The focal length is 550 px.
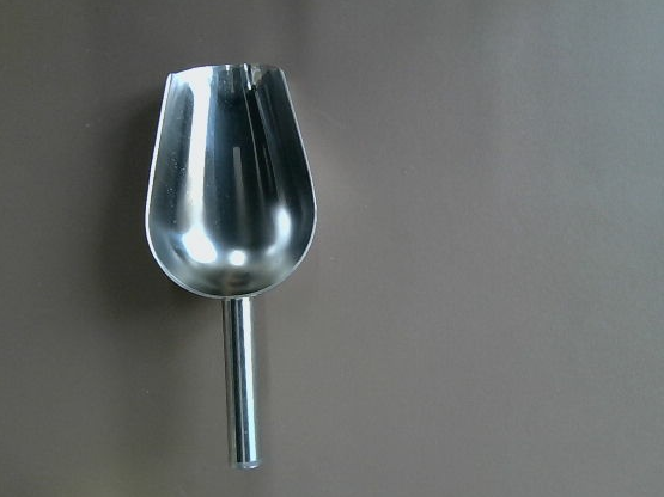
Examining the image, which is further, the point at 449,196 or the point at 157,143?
the point at 449,196

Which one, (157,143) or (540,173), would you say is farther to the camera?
(540,173)

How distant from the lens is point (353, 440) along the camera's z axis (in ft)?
1.170

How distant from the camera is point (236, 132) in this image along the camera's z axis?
0.335 m

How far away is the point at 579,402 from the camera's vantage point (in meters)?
0.356

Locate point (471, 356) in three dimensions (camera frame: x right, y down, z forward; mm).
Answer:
(90, 69, 354)

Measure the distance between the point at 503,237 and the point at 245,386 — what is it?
7.29 inches

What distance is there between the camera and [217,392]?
355 mm

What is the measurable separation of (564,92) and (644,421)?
216 mm

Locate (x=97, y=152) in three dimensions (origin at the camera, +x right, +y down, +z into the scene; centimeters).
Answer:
(-14.8, -6.1, 34.9)

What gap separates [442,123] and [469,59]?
4.3 centimetres

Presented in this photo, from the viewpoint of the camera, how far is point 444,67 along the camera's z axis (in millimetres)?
347

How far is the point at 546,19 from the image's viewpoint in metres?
0.345

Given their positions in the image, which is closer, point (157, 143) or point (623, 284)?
point (157, 143)

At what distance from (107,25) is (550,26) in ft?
0.902

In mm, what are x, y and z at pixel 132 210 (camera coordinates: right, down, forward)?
(-127, -24, 350)

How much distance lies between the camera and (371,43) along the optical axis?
346mm

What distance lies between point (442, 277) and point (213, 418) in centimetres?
17.3

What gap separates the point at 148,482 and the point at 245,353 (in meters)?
0.115

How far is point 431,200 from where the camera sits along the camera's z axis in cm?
35.0

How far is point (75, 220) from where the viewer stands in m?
0.351
